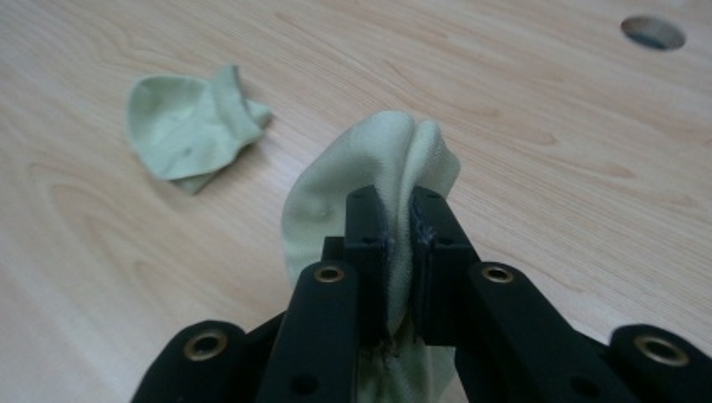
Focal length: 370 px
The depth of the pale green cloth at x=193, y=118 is 24.7 cm.
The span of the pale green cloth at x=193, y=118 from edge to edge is 8.1 cm.
